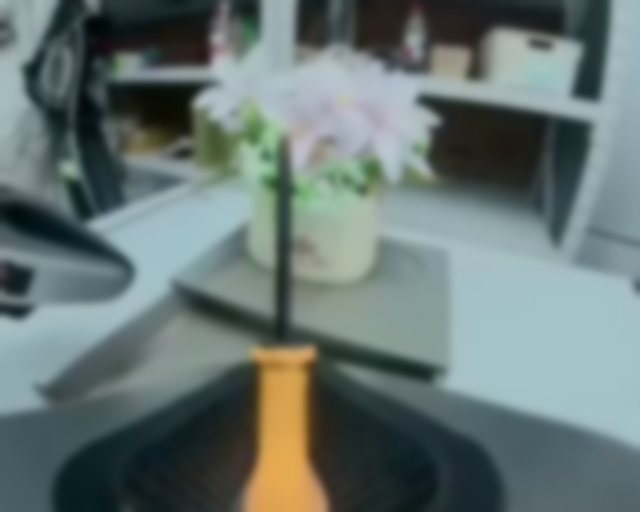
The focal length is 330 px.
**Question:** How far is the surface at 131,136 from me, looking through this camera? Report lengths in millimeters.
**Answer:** The surface at 131,136 sits about 1455 millimetres away.

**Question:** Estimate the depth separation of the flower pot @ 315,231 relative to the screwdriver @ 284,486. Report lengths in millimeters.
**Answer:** About 169 millimetres.

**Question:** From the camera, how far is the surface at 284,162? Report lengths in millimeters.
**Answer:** Roughly 132 millimetres from the viewpoint.

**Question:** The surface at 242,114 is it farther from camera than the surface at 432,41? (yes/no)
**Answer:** no

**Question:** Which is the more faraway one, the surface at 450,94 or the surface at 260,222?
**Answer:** That would be the surface at 450,94.

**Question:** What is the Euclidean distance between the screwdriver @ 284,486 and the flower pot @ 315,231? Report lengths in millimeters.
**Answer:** That's roughly 196 millimetres.

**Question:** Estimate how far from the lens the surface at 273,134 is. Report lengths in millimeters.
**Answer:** 214 millimetres from the camera.

